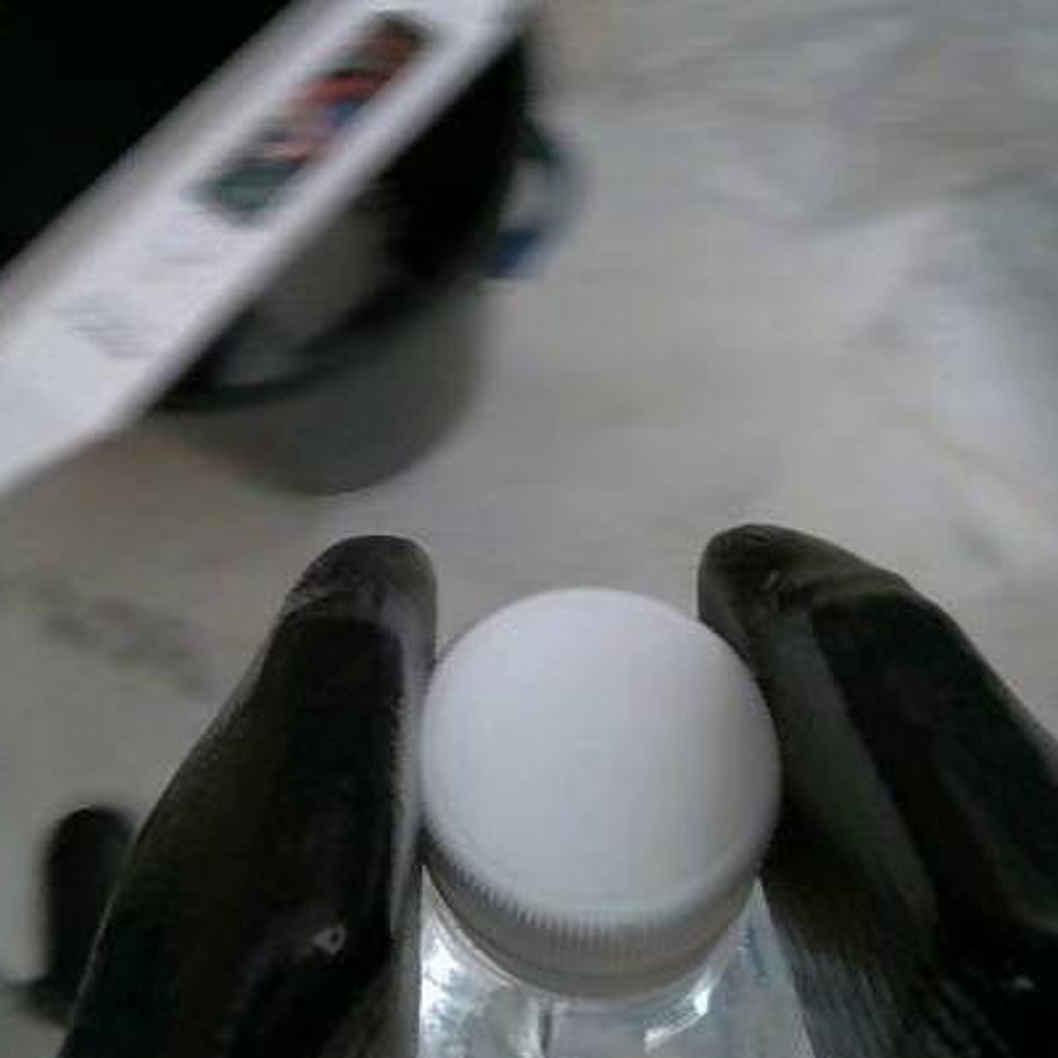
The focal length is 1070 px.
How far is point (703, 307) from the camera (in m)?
0.762
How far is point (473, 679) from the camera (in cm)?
8.1
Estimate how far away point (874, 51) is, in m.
0.795
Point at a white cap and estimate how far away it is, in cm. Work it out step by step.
Location: (600, 750)
Edge pixels: (601, 592), (601, 993)
Apparent size = 993 - 592 = 401 px
True size: about 3.0 cm
Distance = focal length * true size / apparent size = 1070 * 3.0 / 401 = 8.0 cm
